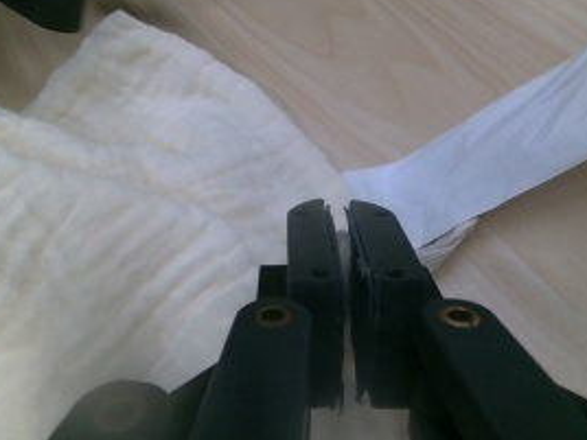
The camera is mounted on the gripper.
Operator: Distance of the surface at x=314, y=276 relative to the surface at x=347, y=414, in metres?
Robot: approx 0.051 metres
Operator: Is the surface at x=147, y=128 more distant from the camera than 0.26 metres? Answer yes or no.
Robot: no
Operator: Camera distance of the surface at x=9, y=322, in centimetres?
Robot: Maybe 12.1 centimetres.
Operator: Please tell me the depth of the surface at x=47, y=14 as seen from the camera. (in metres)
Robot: Roughly 0.175 metres from the viewpoint.
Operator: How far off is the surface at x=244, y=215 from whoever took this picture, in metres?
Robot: Somewhere near 0.128 metres.
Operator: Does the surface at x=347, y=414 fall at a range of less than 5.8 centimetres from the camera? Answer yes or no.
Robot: no
